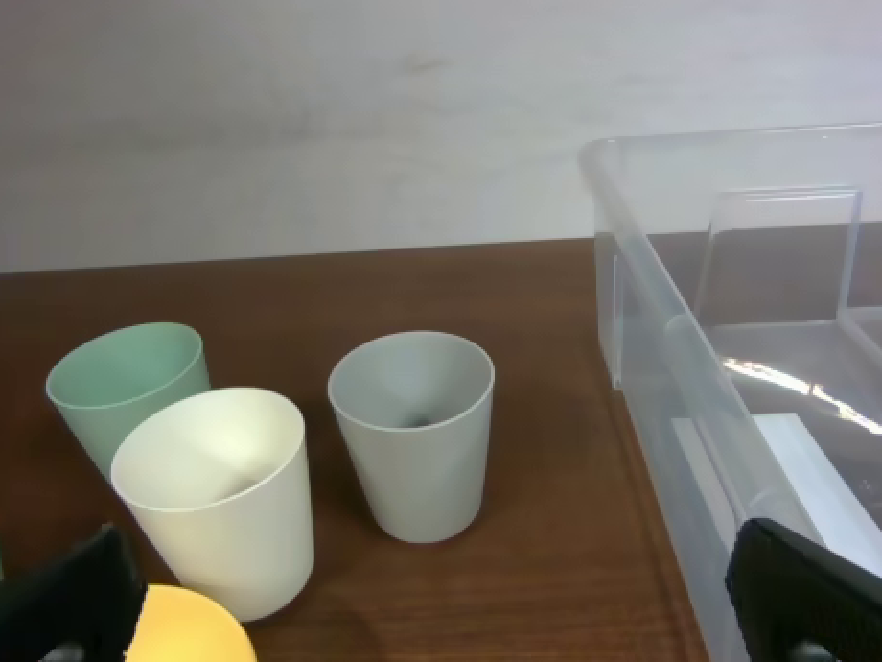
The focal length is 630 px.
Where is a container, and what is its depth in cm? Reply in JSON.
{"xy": [825, 265], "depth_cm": 42.8}
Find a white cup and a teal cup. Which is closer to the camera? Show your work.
White cup: at (211, 484), depth ≈ 30.2 cm
Teal cup: at (135, 371), depth ≈ 35.4 cm
Depths: 30.2 < 35.4
Closer: white cup
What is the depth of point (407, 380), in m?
0.328
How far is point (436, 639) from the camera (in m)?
0.265
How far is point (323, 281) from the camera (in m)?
0.579
